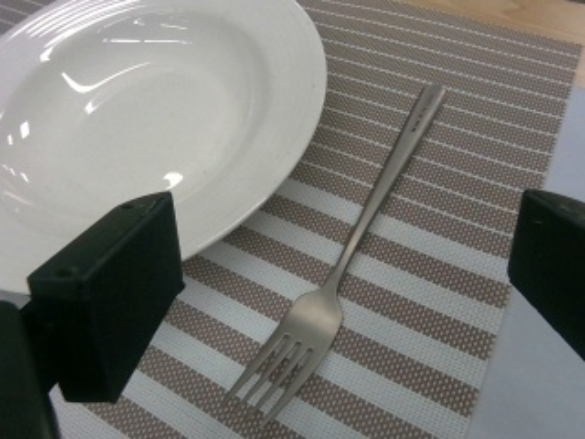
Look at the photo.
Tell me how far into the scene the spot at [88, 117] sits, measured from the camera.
9.7 inches
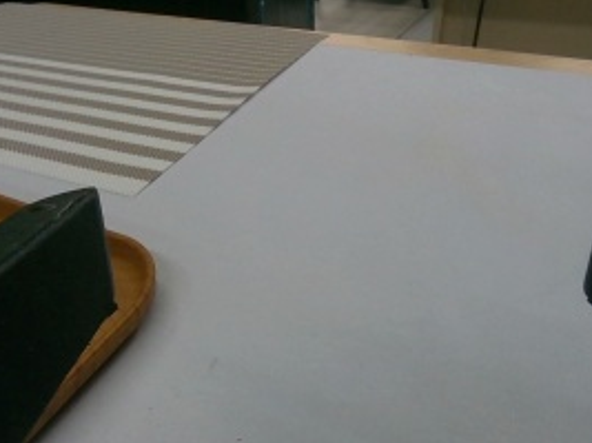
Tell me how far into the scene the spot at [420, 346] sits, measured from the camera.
6.8 inches
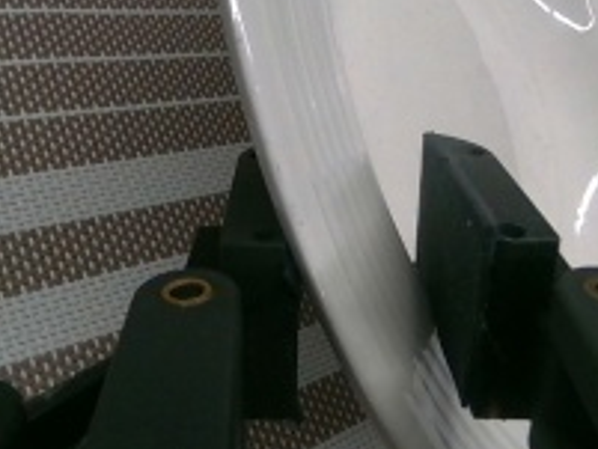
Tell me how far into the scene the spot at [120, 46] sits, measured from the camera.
5.7 inches
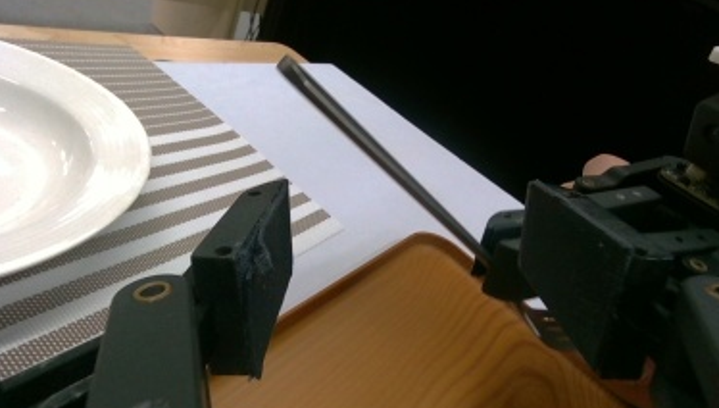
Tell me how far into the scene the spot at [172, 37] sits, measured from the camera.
20.6 inches
